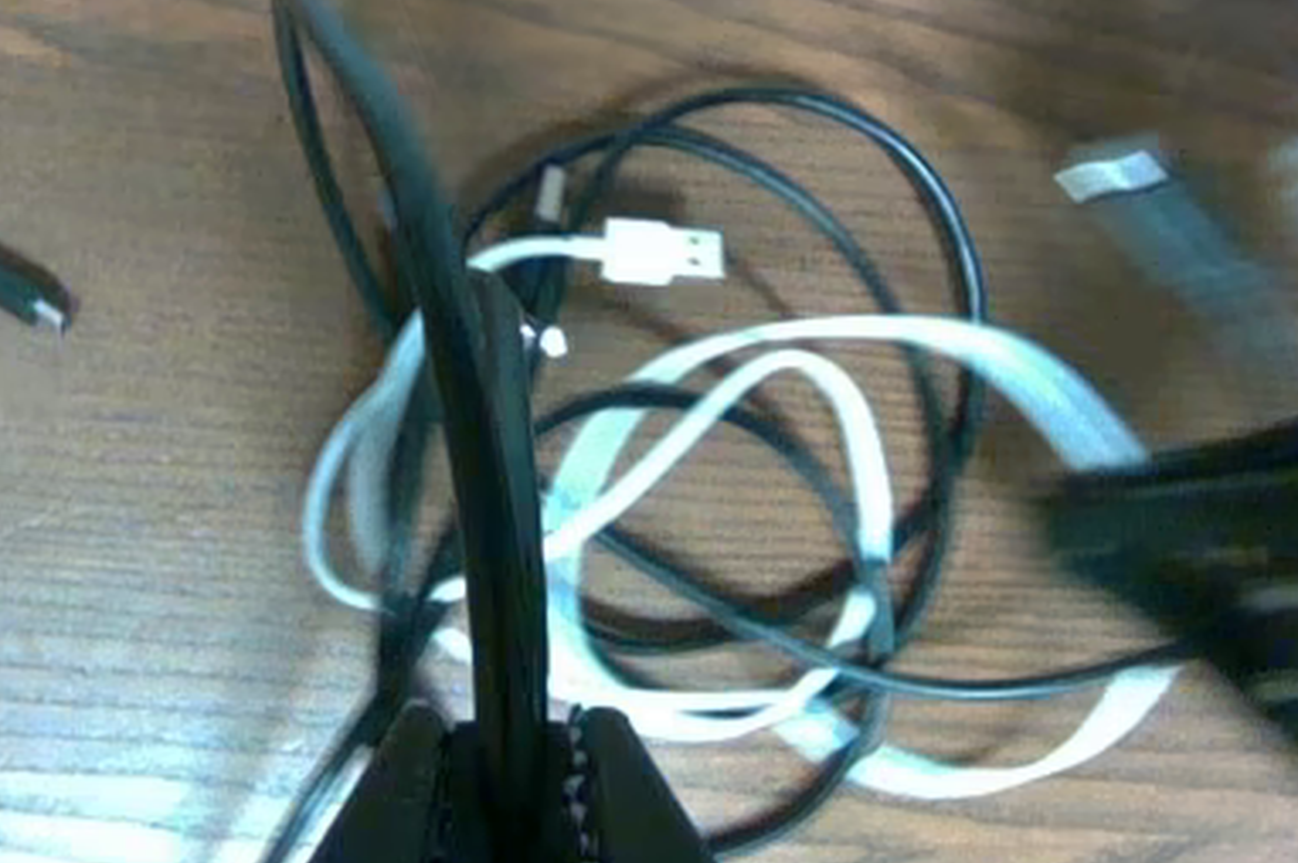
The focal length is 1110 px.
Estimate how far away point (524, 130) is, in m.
0.270
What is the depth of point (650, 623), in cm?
26.2
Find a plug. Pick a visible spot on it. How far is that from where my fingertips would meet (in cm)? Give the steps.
Where the fingertips would meet: at (504, 773), depth ~ 9.5 cm
Plug: at (654, 249), depth ~ 27.0 cm
Ahead = object depth - fingertip depth = 27.0 - 9.5 = 17.5 cm
Right of the fingertips ~ 3.5 cm
Down from the fingertips ~ -6.6 cm
Total distance = sqrt(ahead**2 + right**2 + down**2) = sqrt(17.5**2 + 3.5**2 + (-6.6)**2) = 19.0 cm
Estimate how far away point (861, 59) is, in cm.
29.0
